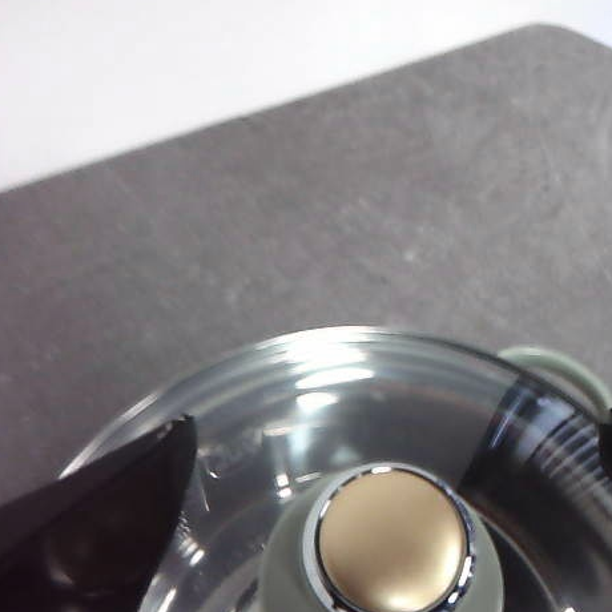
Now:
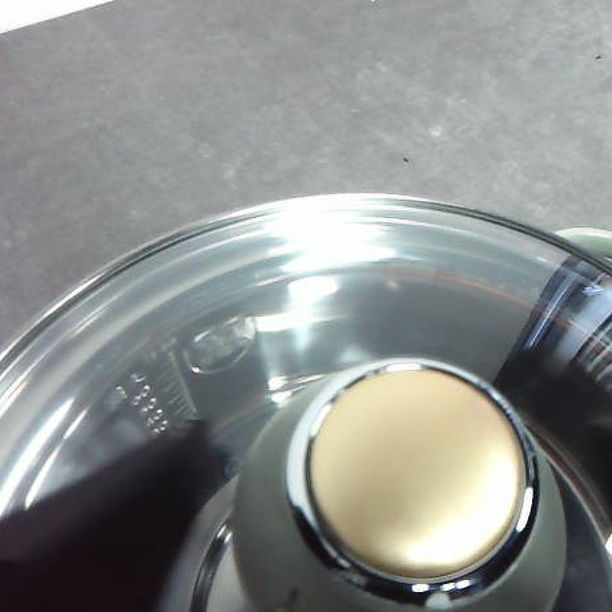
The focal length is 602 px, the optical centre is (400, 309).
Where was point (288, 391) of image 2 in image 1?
[291, 488]
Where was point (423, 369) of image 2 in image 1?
[398, 471]
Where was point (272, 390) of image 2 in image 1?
[277, 487]
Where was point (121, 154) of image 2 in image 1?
[137, 284]
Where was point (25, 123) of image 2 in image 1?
[52, 258]
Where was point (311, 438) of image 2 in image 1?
[320, 524]
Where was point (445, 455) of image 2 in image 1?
[411, 532]
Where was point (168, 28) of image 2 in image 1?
[177, 173]
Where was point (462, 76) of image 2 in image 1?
[430, 207]
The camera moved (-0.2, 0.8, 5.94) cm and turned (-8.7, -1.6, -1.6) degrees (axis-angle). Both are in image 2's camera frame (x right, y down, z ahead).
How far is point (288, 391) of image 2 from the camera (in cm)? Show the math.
Match in image 1: (291, 488)
Lens distortion: small
Corrected for the turn = (291, 488) rotated by (8.7, 1.6, 1.6) degrees = (308, 389)
Disparity in x = 308 - 288 = 20 px
Pixels from centre = 308 - 400 = -92 px
Depth = (focal length × move right - pixels from centre × move ahead) / disparity = (602 × (-0.2) - (-92) × 5.94) / 20 = (-120.4 - (-546.48)) / 20 = 426.08 / 20 = 21.3 cm
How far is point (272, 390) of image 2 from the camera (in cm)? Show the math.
Match in image 1: (277, 487)
Lens distortion: small
Corrected for the turn = (277, 487) rotated by (8.7, 1.6, 1.6) degrees = (295, 387)
Disparity in x = 295 - 272 = 23 px
Pixels from centre = 295 - 400 = -105 px
Depth = (focal length × move right - pixels from centre × move ahead) / disparity = (602 × (-0.2) - (-105) × 5.94) / 23 = (-120.4 - (-623.7)) / 23 = 503.3 / 23 = 21.9 cm
